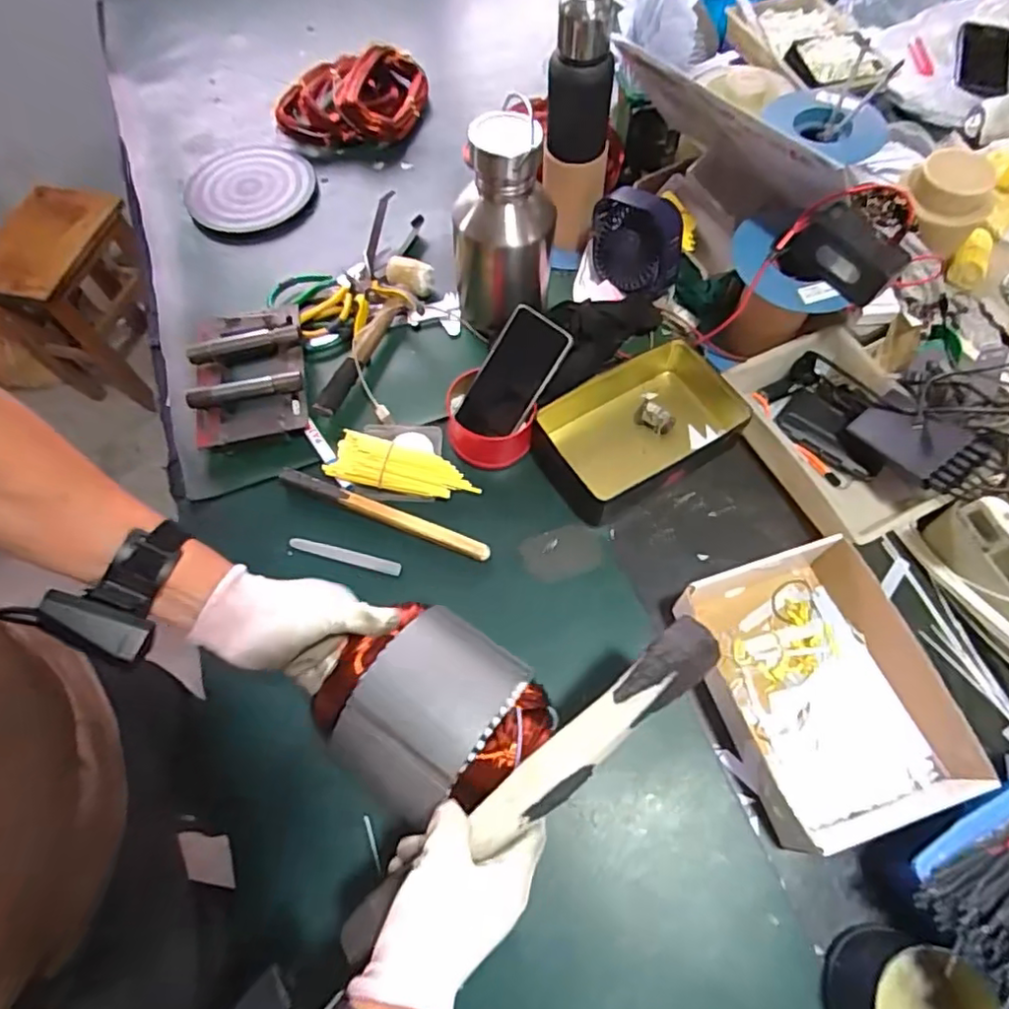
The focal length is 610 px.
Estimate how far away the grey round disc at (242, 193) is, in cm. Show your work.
Opposite edges: (183, 191), (318, 191)
Real size across the view ≈ 21.0 cm
Apparent size = 318 − 183 = 135 px
Depth = focal length × real size ÷ apparent size = 610 × 21.0 ÷ 135 = 94.9 cm
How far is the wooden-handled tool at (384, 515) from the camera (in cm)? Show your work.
Opposite edges: (280, 473), (490, 555)
Real size across the view ≈ 25.6 cm
Apparent size = √((490 − 280)² + (555 − 473)²) = 225 px
Depth = focal length × real size ÷ apparent size = 610 × 25.6 ÷ 225 = 69.4 cm
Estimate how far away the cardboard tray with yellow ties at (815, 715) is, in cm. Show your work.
Opposite edges: (774, 554), (889, 832)
Real size across the view ≈ 28.7 cm
Apparent size = √((889 − 774)² + (832 − 554)²) = 301 px
Depth = focal length × real size ÷ apparent size = 610 × 28.7 ÷ 301 = 58.2 cm
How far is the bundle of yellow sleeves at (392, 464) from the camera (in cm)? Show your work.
Opposite edges: (336, 451), (480, 492)
Real size across the view ≈ 17.3 cm
Apparent size = √((480 − 336)² + (492 − 451)²) = 150 px
Depth = focal length × real size ÷ apparent size = 610 × 17.3 ÷ 150 = 70.4 cm
